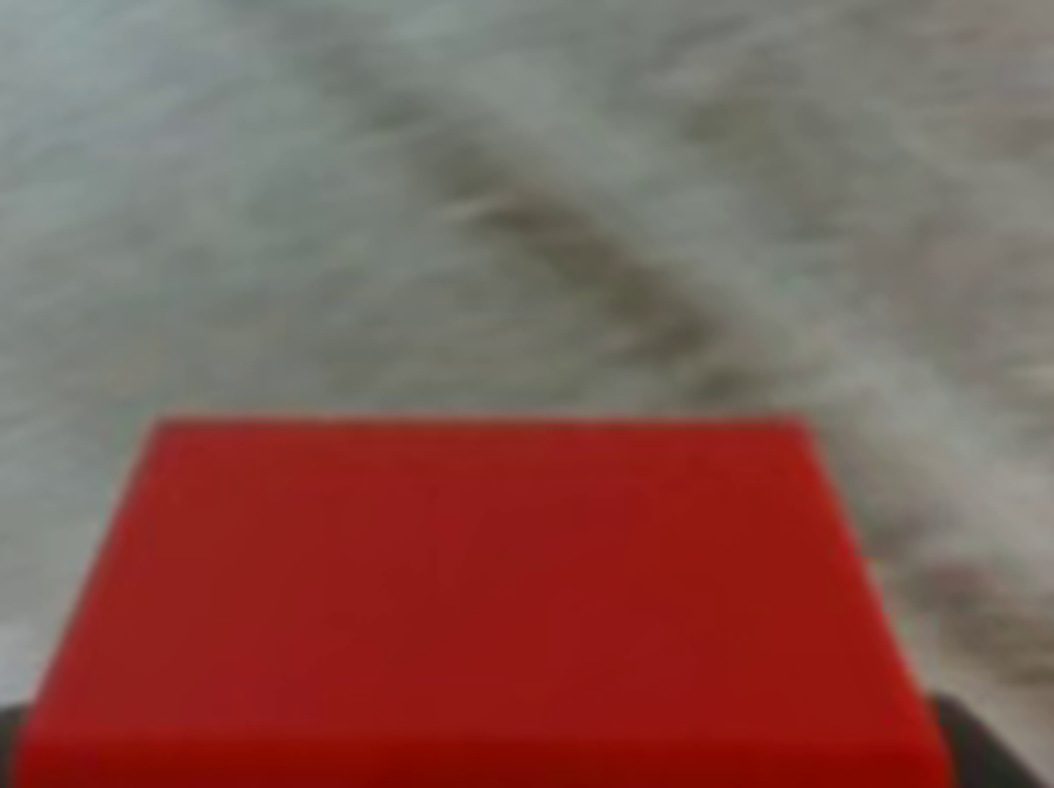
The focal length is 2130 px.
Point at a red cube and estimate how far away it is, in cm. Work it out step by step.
Pixel: (481, 709)
Endpoints: (22, 740), (940, 740)
Apparent size = 940 − 22 = 918 px
True size ≈ 3.9 cm
Distance from the camera = focal length × true size ÷ apparent size = 2130 × 3.9 ÷ 918 = 9.0 cm
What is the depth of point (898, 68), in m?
0.240
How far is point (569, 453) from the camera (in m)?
0.121
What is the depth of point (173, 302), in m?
0.245
